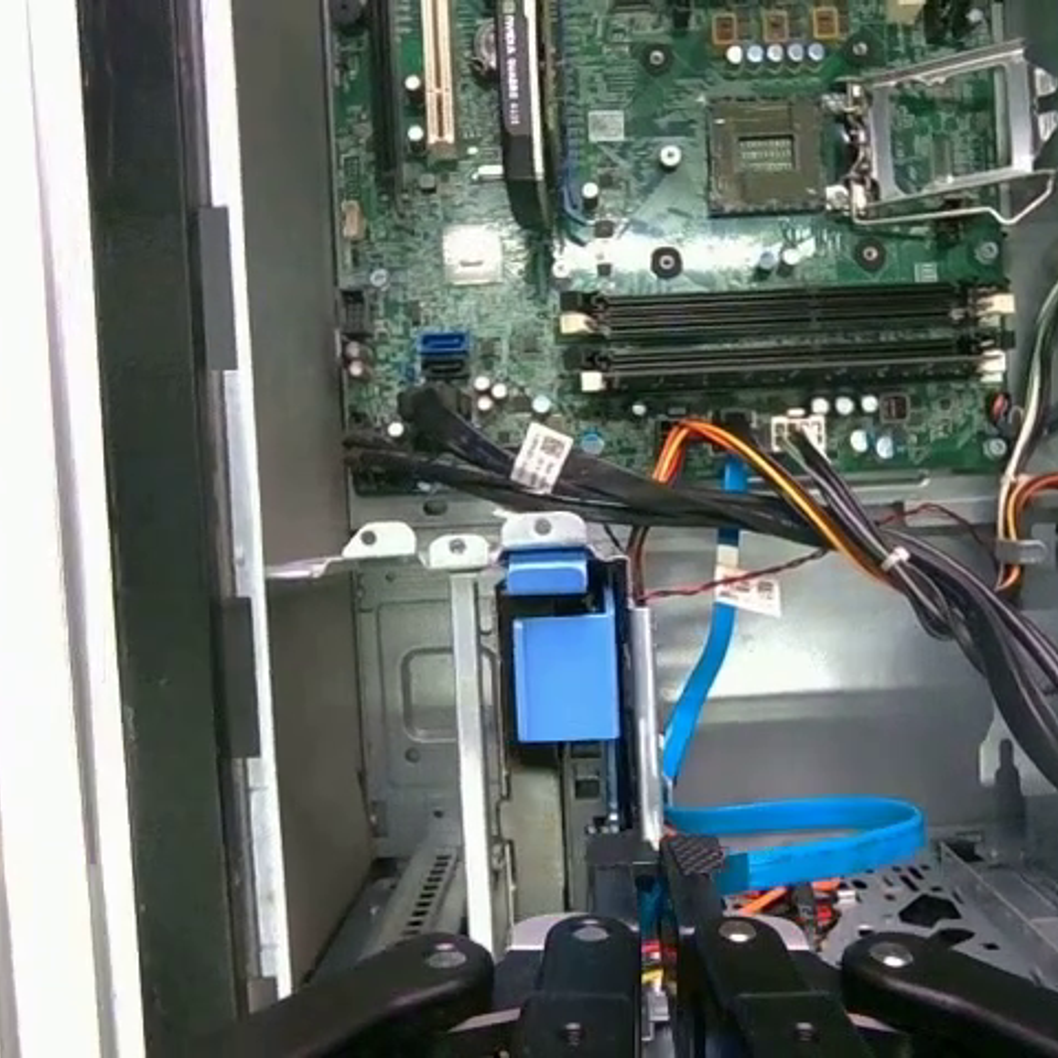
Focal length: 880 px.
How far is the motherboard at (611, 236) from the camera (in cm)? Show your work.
Real size ≈ 24.3 cm
Endpoints: (338, 236), (1001, 236)
Size in pixels = 1001 - 338 = 663 px
Depth = focal length · real size / size in pixels = 880 · 24.3 / 663 = 32.3 cm
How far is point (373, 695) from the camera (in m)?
0.335
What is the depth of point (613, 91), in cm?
32.0
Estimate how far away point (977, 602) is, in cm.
25.7
